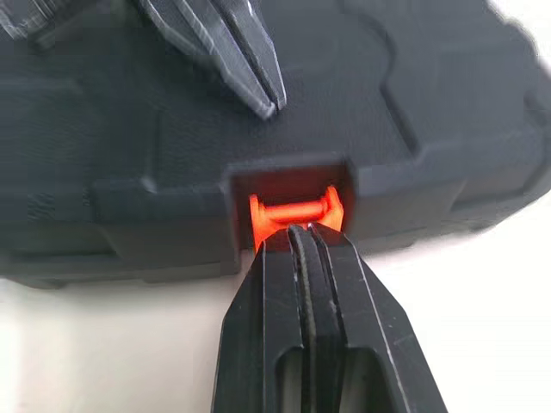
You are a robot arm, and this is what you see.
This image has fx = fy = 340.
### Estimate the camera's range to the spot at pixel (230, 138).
9.6 cm

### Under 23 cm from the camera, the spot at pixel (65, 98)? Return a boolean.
true

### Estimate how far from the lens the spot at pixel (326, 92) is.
10.9 cm

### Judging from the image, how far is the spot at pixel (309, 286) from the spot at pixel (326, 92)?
7.0 cm

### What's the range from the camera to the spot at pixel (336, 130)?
10.1 cm

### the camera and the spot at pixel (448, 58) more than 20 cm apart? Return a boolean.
false

